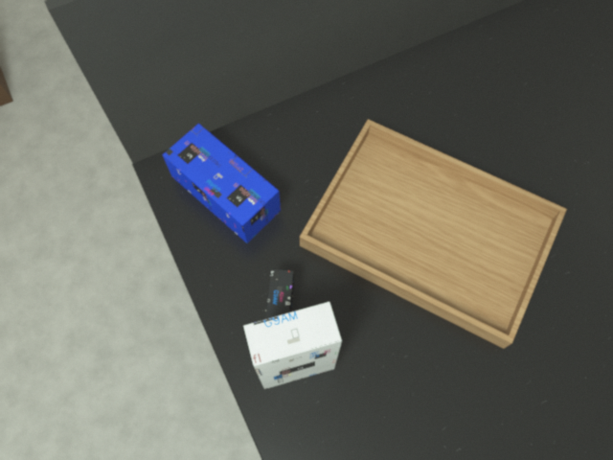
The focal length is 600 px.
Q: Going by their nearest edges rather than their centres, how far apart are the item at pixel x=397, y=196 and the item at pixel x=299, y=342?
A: 12.0cm
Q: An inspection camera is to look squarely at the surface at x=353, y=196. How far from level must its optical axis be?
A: 90 degrees
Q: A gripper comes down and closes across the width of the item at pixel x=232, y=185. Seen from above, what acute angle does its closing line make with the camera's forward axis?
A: 43 degrees
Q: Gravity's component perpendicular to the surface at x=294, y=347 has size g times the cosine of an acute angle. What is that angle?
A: 1 degree
